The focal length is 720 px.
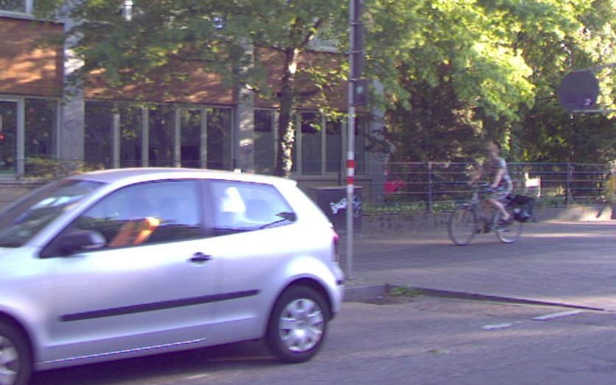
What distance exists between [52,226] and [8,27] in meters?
11.1

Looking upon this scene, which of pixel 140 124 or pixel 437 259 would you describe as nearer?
pixel 437 259

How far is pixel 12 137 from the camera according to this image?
1771 centimetres

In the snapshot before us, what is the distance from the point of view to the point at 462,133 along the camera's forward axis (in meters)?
18.2

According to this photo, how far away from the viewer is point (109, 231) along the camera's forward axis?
6.00m

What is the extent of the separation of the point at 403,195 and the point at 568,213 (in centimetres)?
414

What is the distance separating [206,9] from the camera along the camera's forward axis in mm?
11647

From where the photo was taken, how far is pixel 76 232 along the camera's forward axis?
466cm

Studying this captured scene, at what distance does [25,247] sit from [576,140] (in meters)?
18.8

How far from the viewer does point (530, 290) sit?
9012 mm

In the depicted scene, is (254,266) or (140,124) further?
(140,124)

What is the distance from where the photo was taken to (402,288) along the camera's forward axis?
920 centimetres

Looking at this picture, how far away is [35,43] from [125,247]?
11034mm

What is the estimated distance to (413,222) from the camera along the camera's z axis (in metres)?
15.9

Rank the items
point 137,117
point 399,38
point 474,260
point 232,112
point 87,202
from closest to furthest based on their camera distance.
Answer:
point 87,202 < point 399,38 < point 474,260 < point 232,112 < point 137,117

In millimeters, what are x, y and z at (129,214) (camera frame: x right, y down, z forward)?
(-1525, 187, 6046)

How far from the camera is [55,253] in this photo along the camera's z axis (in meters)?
4.52

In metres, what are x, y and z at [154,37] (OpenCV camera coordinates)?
(-2.16, -2.10, 9.92)

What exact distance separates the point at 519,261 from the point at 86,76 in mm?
7733

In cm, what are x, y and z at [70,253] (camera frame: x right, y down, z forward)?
(-154, 39, 454)

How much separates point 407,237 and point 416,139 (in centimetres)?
574

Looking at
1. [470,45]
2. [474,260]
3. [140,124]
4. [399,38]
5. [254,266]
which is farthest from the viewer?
[140,124]

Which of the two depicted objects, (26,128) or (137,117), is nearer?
(26,128)
